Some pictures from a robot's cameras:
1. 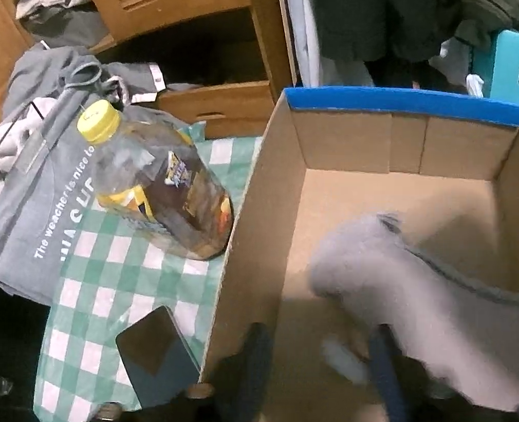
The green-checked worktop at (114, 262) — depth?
362 mm.
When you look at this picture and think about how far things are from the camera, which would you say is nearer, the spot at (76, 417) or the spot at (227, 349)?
The spot at (227, 349).
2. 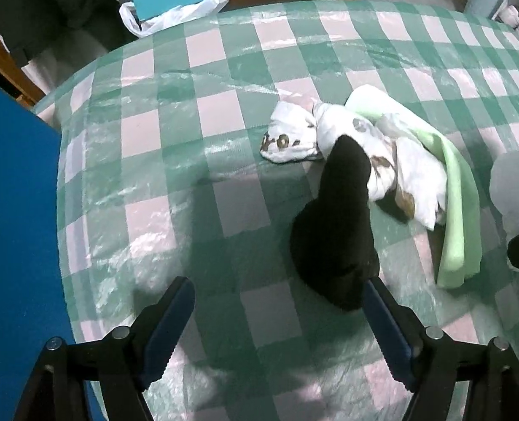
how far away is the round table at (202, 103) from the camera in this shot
173 mm.
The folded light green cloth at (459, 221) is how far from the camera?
122 mm.
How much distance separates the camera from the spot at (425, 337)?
63 mm.
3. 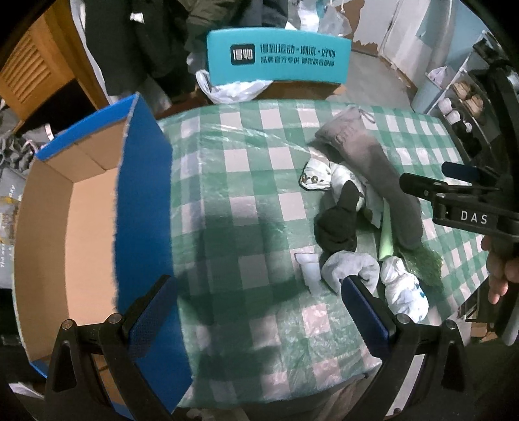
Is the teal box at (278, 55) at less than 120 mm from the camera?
No.
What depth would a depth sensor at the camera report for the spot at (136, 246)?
127 mm.
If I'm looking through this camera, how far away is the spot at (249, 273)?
189 mm.
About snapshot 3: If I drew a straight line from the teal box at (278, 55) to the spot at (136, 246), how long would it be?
397 mm.
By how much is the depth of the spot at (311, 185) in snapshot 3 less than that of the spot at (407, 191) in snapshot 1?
76 mm.
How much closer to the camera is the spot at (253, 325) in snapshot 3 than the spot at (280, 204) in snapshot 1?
99 mm.
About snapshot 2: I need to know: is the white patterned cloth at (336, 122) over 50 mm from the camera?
Yes.
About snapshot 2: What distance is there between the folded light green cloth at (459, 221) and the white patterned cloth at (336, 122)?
97 mm.
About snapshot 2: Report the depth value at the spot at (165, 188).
158 mm.
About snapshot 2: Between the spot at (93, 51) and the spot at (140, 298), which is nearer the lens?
The spot at (140, 298).
